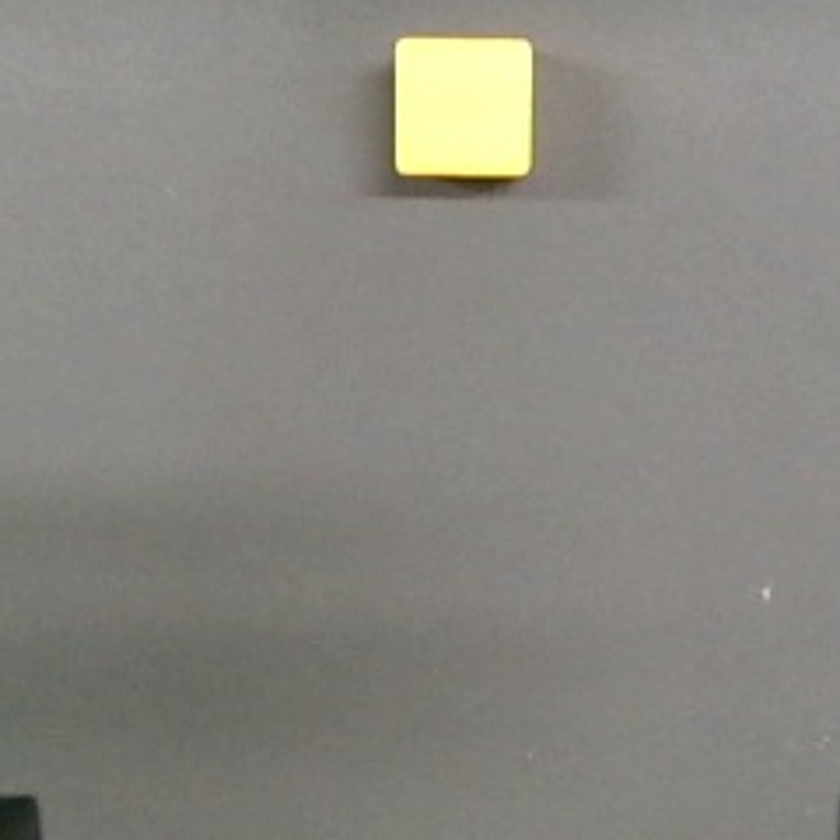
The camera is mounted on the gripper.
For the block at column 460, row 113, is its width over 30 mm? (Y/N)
Y.

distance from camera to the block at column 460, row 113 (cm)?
50.5

